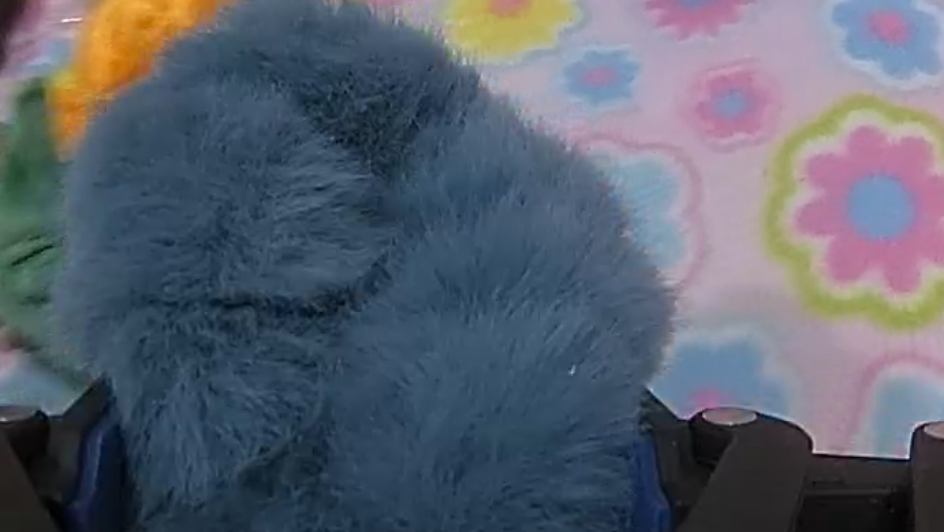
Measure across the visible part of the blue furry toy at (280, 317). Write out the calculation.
Actual size ~ 7.5 cm
Opposite edges: (58, 317), (671, 317)
Apparent size = 671 - 58 = 613 px
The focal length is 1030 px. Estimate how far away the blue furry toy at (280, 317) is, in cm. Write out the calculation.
Depth = focal length * actual size / apparent size = 1030 * 7.5 / 613 = 12.6 cm
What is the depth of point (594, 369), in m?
0.109
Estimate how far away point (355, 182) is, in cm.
12.5
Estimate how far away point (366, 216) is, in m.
0.123
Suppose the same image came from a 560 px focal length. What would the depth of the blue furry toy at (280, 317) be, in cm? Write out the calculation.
Depth = focal length * actual size / apparent size = 560 * 7.5 / 613 = 6.9 cm
